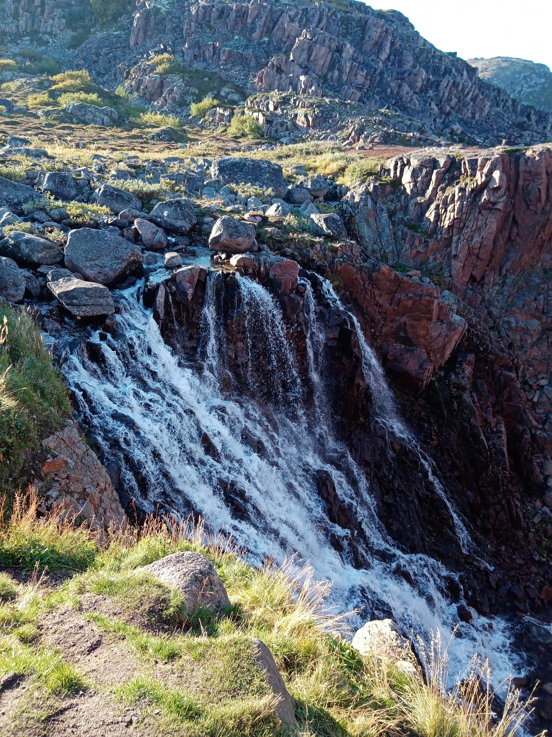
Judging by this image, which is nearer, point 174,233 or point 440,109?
point 174,233

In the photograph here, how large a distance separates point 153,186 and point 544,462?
15.2 meters

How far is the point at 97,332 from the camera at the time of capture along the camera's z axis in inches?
348

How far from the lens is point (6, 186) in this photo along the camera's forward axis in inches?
489

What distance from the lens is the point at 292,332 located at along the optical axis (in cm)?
1180

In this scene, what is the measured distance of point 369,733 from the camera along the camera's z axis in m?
3.17

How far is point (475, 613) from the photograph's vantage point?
9938mm

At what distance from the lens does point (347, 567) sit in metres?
9.22

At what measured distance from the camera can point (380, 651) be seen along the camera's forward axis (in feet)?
14.2

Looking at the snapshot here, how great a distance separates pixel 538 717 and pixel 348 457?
5990 mm

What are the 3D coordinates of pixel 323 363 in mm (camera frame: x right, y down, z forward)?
(1286, -125, 12445)

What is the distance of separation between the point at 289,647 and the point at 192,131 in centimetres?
3326

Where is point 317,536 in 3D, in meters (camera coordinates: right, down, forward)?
(0.84, 3.41, 9.31)

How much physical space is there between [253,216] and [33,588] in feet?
40.4

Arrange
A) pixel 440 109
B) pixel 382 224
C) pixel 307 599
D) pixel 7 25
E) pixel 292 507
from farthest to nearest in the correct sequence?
pixel 7 25
pixel 440 109
pixel 382 224
pixel 292 507
pixel 307 599

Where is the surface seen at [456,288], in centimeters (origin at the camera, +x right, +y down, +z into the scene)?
(635, -283, 1611)

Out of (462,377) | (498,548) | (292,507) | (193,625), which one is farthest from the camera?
(462,377)

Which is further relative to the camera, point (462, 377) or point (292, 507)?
point (462, 377)

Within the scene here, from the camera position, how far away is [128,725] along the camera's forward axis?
8.45 feet

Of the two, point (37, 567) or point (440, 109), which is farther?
point (440, 109)

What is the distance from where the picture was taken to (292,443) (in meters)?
10.9

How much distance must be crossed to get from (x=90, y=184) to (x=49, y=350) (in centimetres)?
862

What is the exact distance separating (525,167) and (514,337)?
582 centimetres
